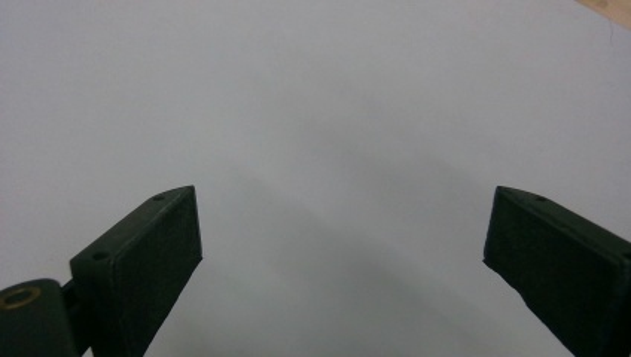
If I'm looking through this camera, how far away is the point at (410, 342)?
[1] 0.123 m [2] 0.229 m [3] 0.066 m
1
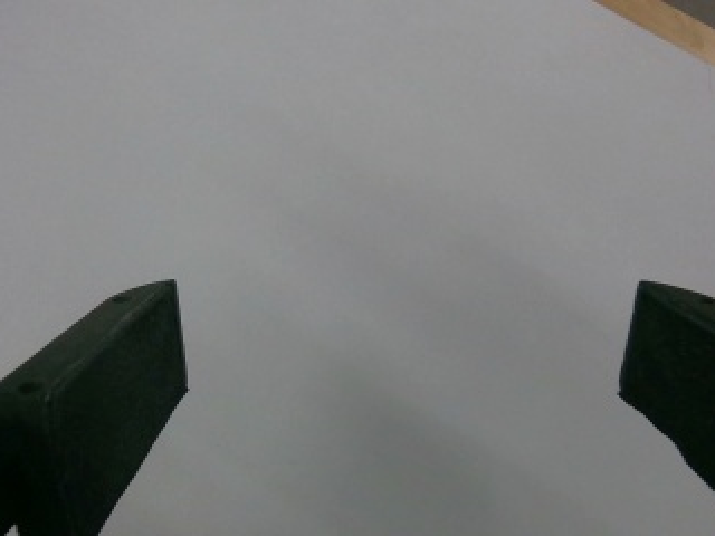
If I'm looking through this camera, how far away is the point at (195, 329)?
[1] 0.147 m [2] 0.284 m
1
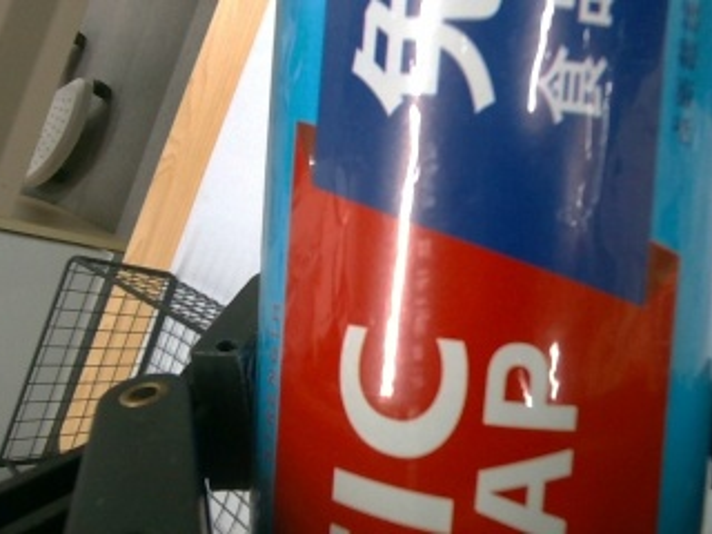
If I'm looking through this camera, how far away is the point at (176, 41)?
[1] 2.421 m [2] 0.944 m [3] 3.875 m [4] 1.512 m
4
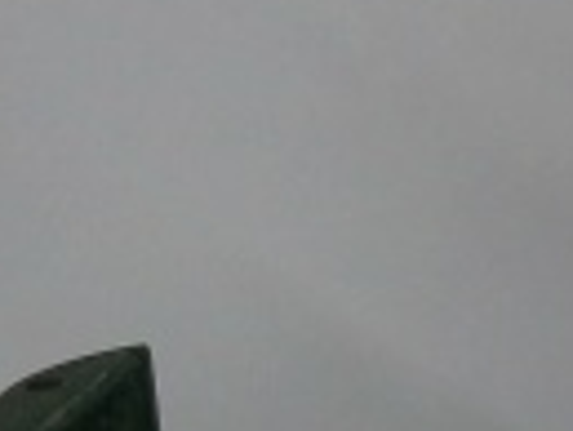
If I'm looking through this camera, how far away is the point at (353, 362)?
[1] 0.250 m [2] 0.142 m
2
